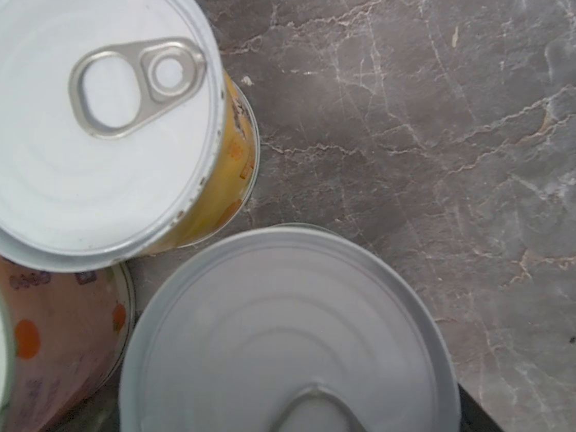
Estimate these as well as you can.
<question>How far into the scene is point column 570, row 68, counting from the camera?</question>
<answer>approximately 13.4 centimetres</answer>
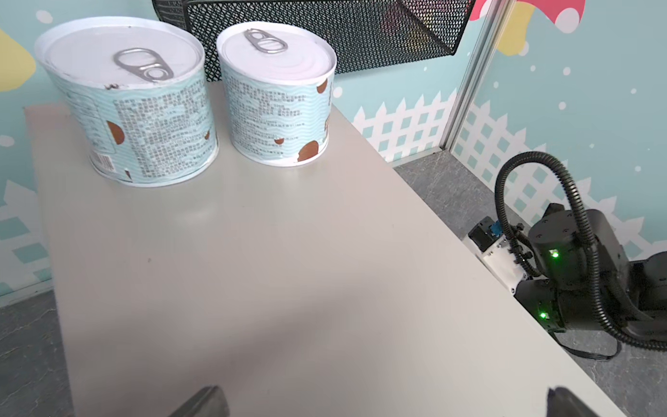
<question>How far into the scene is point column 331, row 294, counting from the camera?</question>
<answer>approximately 18.0 centimetres</answer>
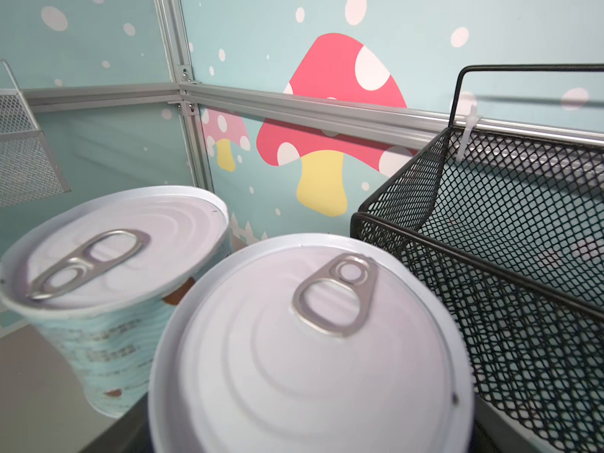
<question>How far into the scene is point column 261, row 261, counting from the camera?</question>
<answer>approximately 8.7 centimetres</answer>
